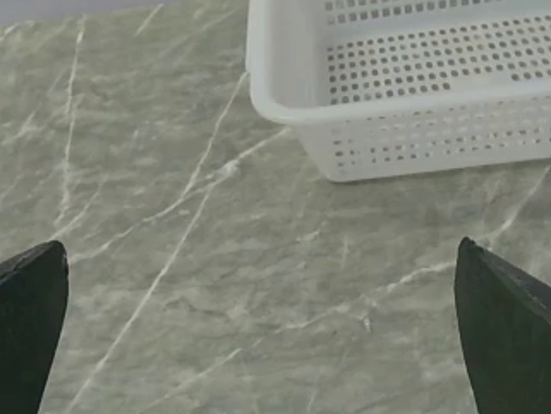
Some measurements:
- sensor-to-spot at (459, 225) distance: 18.7 inches
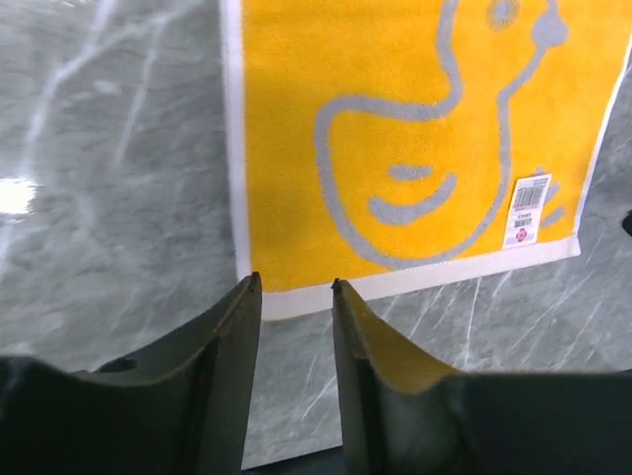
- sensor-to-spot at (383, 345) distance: 3.5 inches
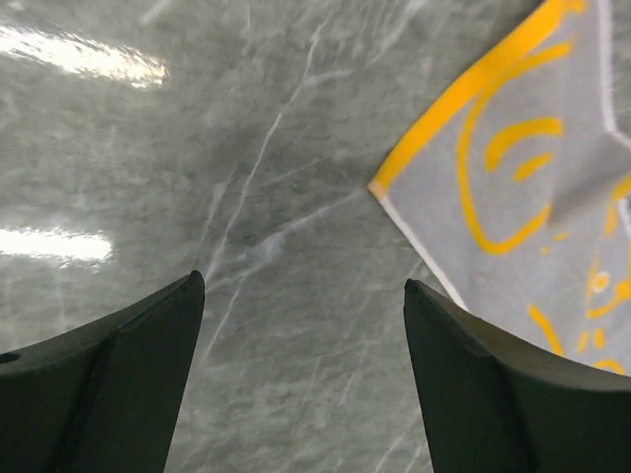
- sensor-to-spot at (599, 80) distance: 11.6 inches
